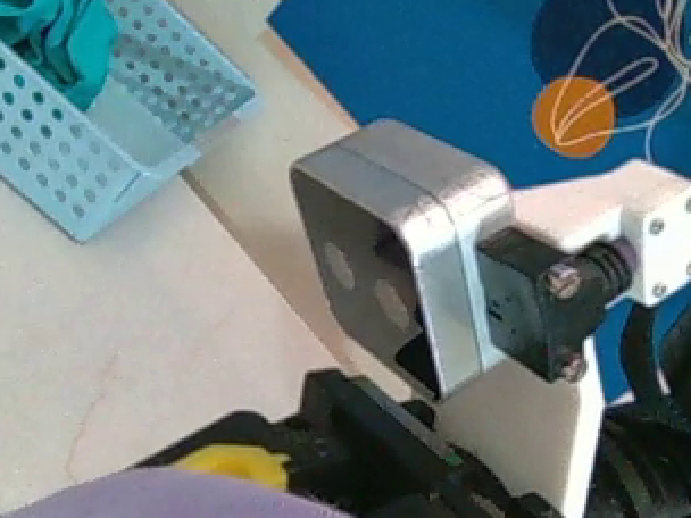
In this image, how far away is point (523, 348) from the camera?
15.5 centimetres

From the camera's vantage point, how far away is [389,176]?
16.0cm

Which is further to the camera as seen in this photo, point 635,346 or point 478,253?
point 635,346

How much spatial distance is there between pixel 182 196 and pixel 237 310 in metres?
0.112

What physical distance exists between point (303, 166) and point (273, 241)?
0.614 meters

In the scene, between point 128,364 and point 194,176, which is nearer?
point 128,364

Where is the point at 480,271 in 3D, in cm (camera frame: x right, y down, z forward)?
(2.3, 0.2, 15.1)

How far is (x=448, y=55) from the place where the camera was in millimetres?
685

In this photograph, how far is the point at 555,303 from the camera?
14.7 centimetres

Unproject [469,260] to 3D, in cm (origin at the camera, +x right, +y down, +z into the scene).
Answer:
(2.1, 0.0, 15.1)

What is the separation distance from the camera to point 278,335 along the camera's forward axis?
2.272 ft

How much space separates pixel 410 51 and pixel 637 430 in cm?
51.7

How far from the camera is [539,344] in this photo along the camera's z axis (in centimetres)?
15.2

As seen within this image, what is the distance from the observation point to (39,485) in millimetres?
474

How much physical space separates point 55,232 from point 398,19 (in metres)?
0.299

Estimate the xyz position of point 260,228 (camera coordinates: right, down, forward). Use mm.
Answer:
(-72, -26, 783)

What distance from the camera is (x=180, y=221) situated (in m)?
0.706

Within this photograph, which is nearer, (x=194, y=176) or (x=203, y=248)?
(x=203, y=248)

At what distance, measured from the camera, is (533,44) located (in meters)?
0.656

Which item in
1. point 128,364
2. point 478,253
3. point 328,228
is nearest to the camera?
point 478,253

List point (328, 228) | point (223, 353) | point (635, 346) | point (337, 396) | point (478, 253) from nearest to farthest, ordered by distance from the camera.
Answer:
1. point (478, 253)
2. point (328, 228)
3. point (337, 396)
4. point (635, 346)
5. point (223, 353)

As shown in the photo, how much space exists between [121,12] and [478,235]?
65.3 centimetres

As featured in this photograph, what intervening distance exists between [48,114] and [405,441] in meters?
0.445
